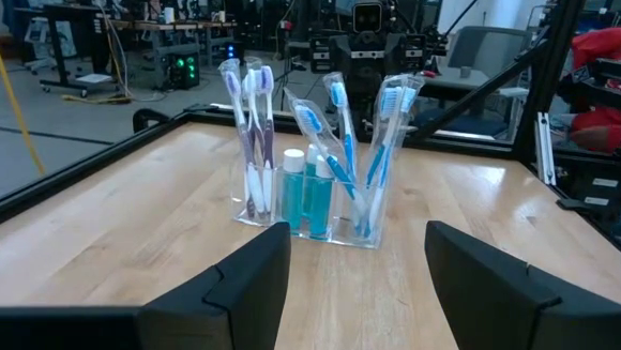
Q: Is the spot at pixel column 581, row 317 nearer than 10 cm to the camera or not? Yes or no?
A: yes
